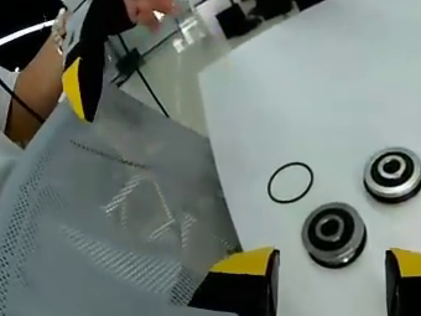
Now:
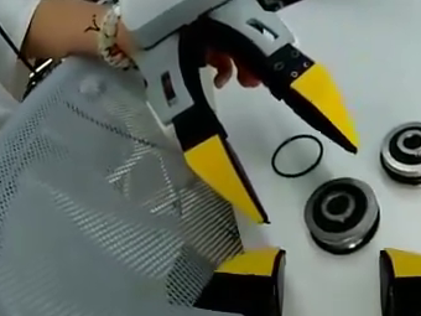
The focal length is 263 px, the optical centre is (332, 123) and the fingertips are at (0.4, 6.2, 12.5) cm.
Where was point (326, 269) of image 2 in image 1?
[324, 281]
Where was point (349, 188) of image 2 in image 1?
[338, 212]
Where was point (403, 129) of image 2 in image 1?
[382, 155]
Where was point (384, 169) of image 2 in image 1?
[368, 192]
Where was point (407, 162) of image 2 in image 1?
[388, 185]
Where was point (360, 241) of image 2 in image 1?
[352, 256]
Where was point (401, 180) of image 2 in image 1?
[384, 200]
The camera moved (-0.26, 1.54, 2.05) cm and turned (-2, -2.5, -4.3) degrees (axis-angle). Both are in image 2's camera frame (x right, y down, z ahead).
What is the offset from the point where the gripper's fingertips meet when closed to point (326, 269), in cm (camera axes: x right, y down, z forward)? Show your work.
Same point in image 1: (324, 281)
Lens distortion: too large to triangulate
Depth by eye ≈ 13.2 cm
Right of the camera ≈ -0.4 cm
Down from the camera ≈ 8.3 cm
From the fingertips = (right, down, depth) − fingertips = (-0.4, 8.3, 13.2) − (0.4, 6.2, 12.5) = (-0.8, 2.1, 0.7) cm
Is that point where the fingertips would close? no
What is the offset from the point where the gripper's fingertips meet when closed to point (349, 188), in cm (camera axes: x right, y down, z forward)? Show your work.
Same point in image 1: (338, 212)
Lens distortion: too large to triangulate
Depth by eye ≈ 14.6 cm
Right of the camera = (x − centre x) × depth ÷ focal length = (349 − 332) × 14.6 ÷ 263 = 0.9 cm
Down from the camera = (y − centre y) × depth ÷ focal length = (188 − 123) × 14.6 ÷ 263 = 3.6 cm
From the fingertips = (right, down, depth) − fingertips = (0.9, 3.6, 14.6) − (0.4, 6.2, 12.5) = (0.5, -2.6, 2.1) cm
Is that point where the fingertips would close? no
